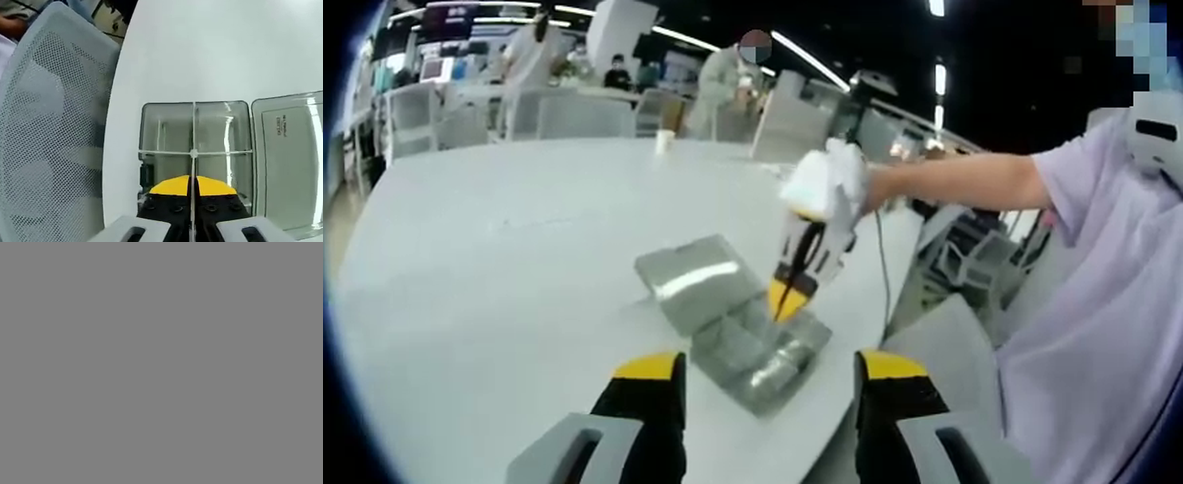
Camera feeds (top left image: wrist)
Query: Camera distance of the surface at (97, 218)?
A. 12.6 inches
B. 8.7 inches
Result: B. 8.7 inches
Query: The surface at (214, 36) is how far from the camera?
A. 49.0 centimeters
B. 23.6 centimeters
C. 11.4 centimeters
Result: B. 23.6 centimeters
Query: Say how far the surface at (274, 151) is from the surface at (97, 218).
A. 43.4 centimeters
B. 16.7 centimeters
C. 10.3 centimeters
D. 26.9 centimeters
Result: D. 26.9 centimeters
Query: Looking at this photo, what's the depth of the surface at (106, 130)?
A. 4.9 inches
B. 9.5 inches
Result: B. 9.5 inches
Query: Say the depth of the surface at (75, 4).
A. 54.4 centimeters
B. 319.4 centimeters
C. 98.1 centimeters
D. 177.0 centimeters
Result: A. 54.4 centimeters
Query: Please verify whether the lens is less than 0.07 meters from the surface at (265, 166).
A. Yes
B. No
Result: B. No
